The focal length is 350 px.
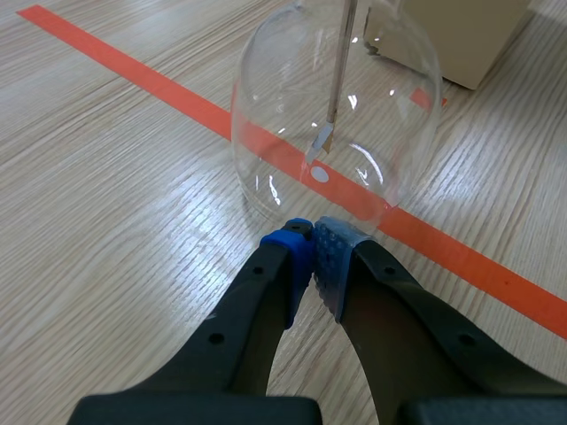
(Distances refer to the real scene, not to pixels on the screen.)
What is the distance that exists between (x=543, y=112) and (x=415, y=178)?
12.4 centimetres

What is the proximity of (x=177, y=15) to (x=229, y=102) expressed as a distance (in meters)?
0.12

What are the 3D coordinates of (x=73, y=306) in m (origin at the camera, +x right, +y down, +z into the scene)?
(-0.097, 0.040, 0.157)

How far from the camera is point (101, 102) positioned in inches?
9.17

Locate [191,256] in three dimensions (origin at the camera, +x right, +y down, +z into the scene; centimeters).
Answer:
(-4.7, 1.8, 17.4)

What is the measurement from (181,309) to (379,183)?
0.445 feet

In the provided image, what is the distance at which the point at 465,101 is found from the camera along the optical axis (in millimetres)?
254

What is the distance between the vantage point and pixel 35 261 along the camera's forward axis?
16.8 centimetres

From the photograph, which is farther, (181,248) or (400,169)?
(400,169)

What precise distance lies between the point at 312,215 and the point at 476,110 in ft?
0.48

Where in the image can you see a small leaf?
(321, 136)

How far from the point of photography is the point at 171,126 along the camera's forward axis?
0.22m

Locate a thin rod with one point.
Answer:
(341, 62)

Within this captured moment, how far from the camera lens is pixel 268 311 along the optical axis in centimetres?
10.2

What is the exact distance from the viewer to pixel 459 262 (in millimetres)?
179

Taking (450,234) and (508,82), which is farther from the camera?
(508,82)

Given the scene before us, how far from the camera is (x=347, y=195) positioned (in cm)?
21.9

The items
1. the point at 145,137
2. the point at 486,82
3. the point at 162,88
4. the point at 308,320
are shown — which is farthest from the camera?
the point at 486,82

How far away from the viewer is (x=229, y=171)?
0.673 ft
